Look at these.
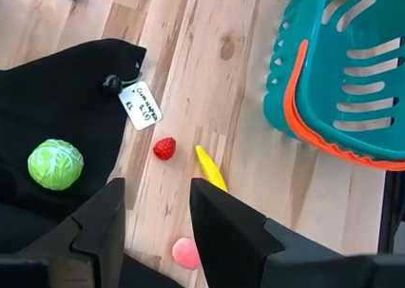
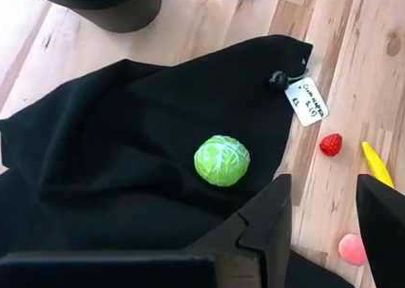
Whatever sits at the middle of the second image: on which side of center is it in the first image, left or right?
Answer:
Left.
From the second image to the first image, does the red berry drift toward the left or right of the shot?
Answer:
Left.
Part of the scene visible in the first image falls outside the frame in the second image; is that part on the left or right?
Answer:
Right.
